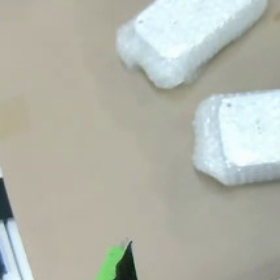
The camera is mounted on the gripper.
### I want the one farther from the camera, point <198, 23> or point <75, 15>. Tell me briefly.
Out of point <198, 23> and point <75, 15>, the one further from the camera is point <75, 15>.

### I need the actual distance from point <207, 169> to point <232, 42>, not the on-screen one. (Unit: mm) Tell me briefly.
Point <207, 169> and point <232, 42> are 171 millimetres apart.

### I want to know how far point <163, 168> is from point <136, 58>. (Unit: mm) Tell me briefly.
The estimated distance from point <136, 58> to point <163, 168> is 117 millimetres.

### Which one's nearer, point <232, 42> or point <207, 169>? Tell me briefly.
Of point <207, 169> and point <232, 42>, the one nearer the lens is point <207, 169>.

